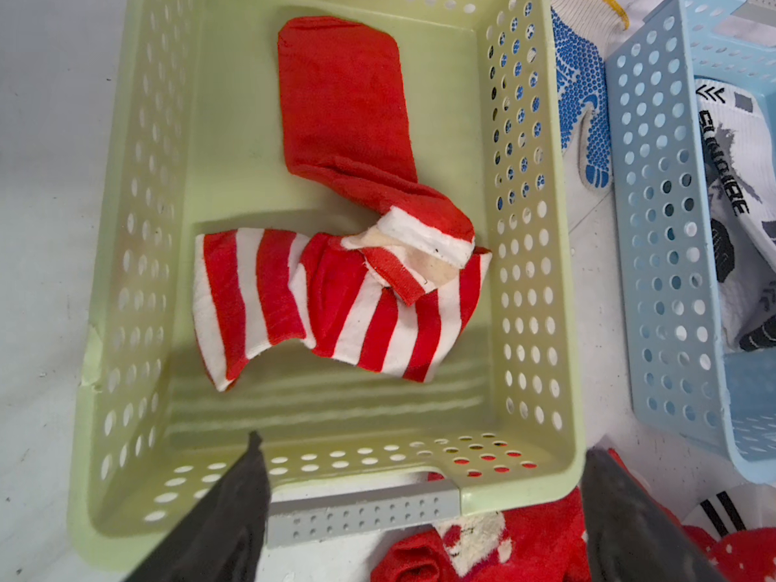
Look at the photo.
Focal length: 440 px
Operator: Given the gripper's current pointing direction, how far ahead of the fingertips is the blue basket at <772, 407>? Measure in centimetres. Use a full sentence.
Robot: Along where the gripper points, the separation between its tips and the blue basket at <772, 407> is 18.7 cm.
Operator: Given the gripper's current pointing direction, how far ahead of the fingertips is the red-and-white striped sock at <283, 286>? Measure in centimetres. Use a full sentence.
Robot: Along where the gripper points, the separation between its tips and the red-and-white striped sock at <283, 286> is 11.9 cm.
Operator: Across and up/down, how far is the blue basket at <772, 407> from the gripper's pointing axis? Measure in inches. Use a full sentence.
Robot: The sideways and vertical offset from the gripper's axis to the blue basket at <772, 407> is 10.7 in right and 7.4 in down.
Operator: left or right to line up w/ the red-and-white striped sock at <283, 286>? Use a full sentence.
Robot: The red-and-white striped sock at <283, 286> lies to the gripper's left.
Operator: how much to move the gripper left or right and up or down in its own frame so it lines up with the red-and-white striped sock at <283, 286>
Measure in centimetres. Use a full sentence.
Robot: The sideways and vertical offset from the gripper's axis to the red-and-white striped sock at <283, 286> is 7.3 cm left and 3.4 cm down.
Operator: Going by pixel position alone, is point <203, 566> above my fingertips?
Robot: No.
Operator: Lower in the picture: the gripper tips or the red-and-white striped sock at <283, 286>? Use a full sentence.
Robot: The gripper tips are lower in the picture.
